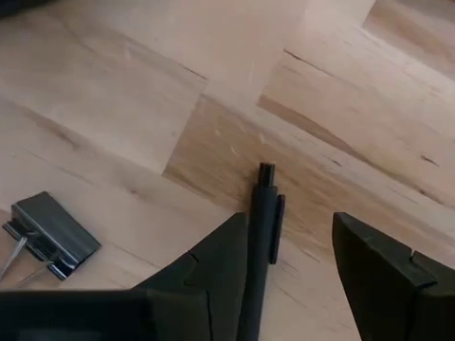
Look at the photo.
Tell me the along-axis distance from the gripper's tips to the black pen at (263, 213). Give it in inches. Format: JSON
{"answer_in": 0.6}
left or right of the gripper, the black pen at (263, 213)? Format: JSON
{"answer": "left"}
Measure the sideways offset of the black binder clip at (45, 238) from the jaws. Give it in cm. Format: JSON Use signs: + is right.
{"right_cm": -9.4}
